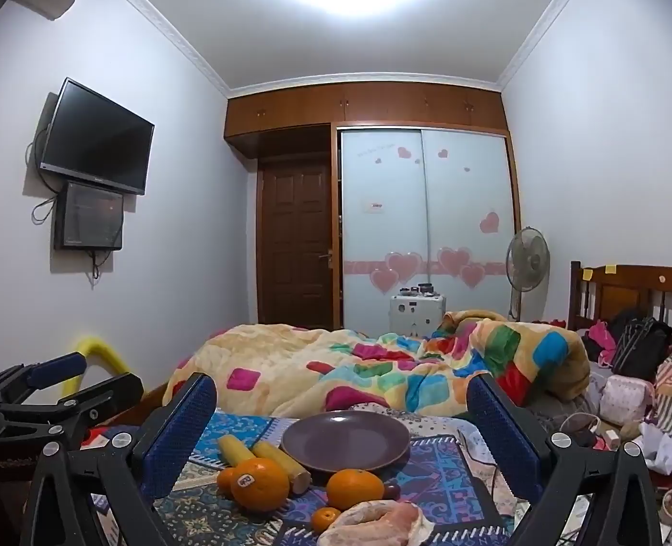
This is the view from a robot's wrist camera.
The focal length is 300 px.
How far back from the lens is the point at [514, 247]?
Roughly 5ft
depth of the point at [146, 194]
Roughly 5ft
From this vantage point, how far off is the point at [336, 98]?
Roughly 7ft
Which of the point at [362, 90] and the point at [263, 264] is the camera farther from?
The point at [263, 264]
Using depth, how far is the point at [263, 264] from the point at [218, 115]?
Roughly 5ft
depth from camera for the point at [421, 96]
Roughly 7ft
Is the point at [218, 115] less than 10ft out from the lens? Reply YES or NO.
YES
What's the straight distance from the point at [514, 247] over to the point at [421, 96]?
Roughly 5ft
